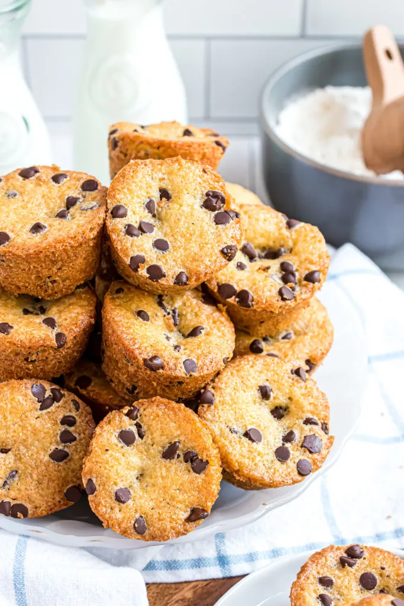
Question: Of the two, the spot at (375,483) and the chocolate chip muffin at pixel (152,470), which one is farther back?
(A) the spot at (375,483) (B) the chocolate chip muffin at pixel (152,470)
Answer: A

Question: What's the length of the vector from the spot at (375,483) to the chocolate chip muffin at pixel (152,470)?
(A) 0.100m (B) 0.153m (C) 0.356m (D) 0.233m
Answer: B

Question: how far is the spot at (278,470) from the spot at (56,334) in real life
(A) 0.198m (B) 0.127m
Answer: B

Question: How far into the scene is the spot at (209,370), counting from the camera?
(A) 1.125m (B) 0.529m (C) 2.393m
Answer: B

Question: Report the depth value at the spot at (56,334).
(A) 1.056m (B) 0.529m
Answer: B

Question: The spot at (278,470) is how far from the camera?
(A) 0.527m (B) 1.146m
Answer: A

